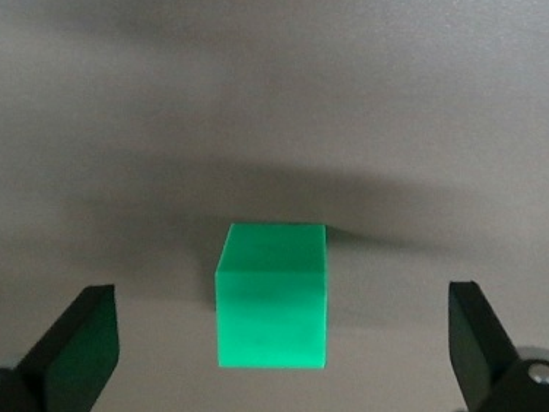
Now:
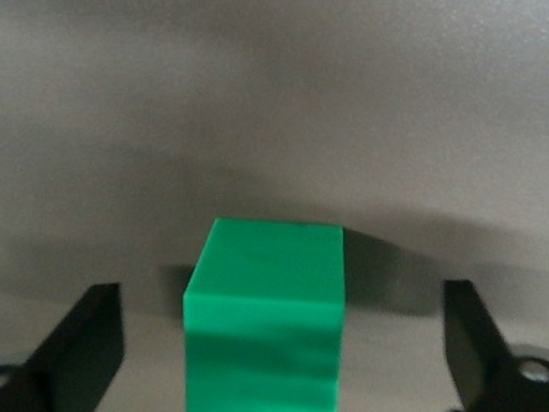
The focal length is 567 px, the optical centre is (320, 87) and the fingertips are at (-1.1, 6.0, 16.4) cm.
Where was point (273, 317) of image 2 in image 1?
[279, 279]
